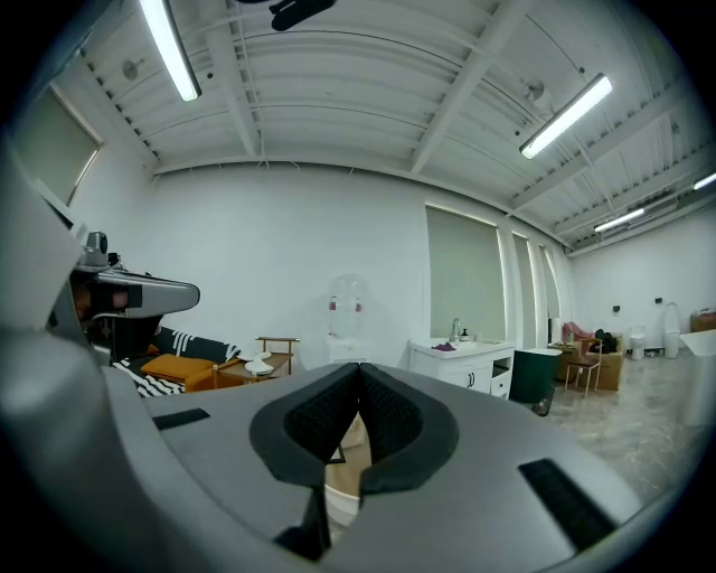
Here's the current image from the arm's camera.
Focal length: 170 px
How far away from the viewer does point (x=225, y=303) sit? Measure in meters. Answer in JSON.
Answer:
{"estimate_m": 1.384}
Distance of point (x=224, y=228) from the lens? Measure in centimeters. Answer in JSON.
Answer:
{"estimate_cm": 150.9}
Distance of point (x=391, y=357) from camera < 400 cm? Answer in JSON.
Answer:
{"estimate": true}
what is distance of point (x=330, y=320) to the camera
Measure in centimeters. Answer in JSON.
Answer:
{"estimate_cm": 123.3}
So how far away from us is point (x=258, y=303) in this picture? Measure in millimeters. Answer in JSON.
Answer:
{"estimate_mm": 1442}
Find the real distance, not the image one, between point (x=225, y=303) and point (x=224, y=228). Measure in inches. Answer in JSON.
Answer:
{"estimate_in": 32.2}
